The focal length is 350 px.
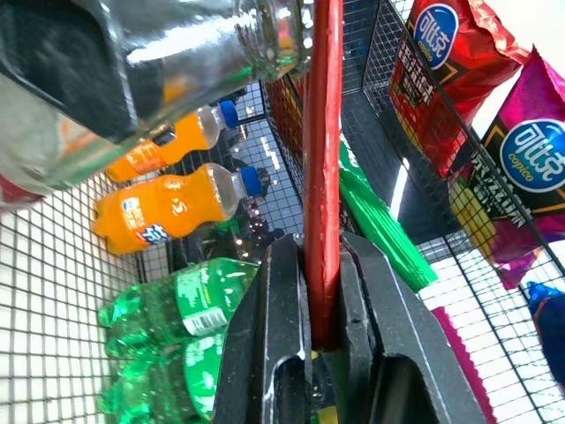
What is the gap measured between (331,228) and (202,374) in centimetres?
21.7

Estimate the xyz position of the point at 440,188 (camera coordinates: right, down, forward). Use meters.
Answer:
(0.186, -0.026, 0.400)

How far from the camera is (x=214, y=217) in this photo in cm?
32.9

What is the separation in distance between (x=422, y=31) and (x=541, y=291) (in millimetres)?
273

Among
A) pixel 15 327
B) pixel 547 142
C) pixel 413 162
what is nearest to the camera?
pixel 15 327

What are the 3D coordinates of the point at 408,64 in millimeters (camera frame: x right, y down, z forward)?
(131, -148, 349)

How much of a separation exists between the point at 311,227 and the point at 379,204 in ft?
0.428

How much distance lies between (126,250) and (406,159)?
1.132 feet

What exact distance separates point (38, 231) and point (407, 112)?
36.5 cm

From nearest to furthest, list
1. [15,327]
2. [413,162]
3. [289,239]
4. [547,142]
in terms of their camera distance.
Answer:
[289,239]
[15,327]
[547,142]
[413,162]

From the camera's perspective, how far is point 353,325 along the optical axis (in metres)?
0.064

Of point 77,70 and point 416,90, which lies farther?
point 416,90

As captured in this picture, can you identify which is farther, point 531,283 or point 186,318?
point 531,283

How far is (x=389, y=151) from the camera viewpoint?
0.459m

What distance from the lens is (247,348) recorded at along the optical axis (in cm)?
6.3

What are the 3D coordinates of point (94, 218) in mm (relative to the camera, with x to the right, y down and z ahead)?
(-176, 7, 326)

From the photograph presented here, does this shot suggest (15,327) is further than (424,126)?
No

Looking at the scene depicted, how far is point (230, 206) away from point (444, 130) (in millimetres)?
220

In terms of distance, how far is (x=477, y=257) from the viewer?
1.208 ft

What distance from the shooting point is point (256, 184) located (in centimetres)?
34.3

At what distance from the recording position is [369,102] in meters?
0.487

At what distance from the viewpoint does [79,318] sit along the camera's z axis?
0.860 feet

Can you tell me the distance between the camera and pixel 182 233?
329mm
